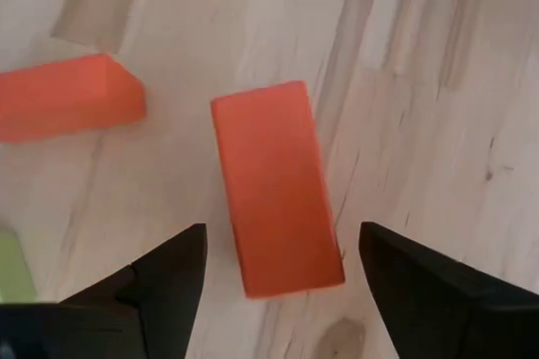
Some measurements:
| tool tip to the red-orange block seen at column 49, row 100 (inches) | 3.6 |
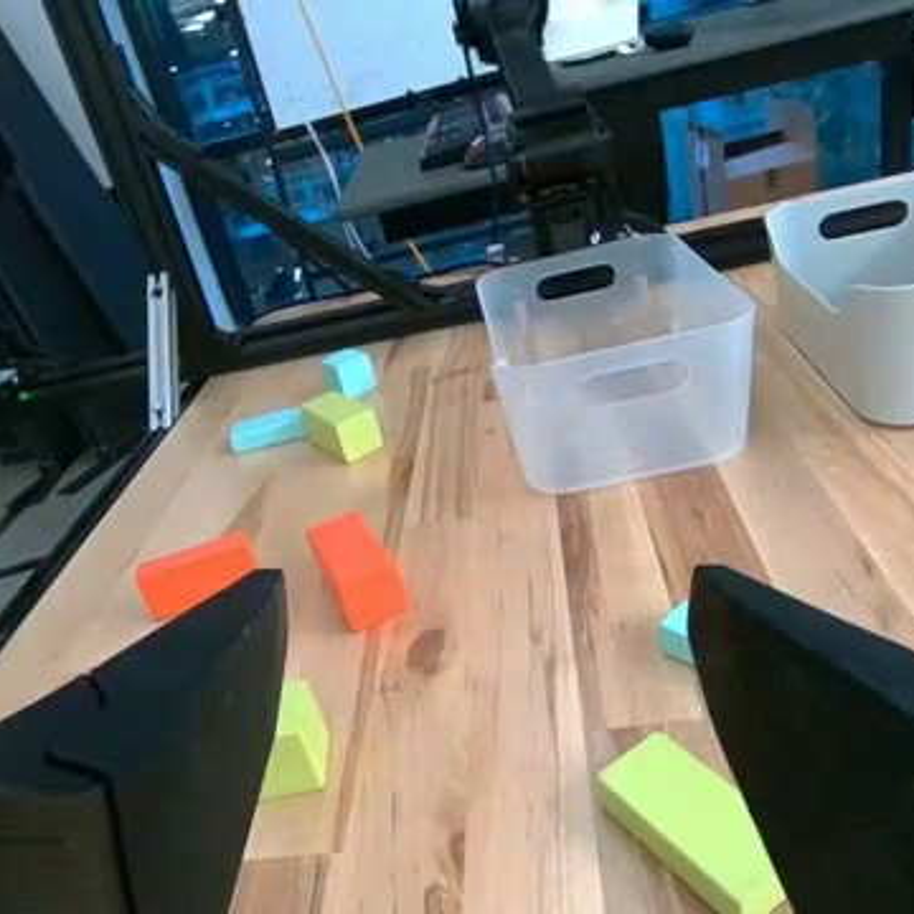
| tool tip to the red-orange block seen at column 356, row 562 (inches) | 11.7 |
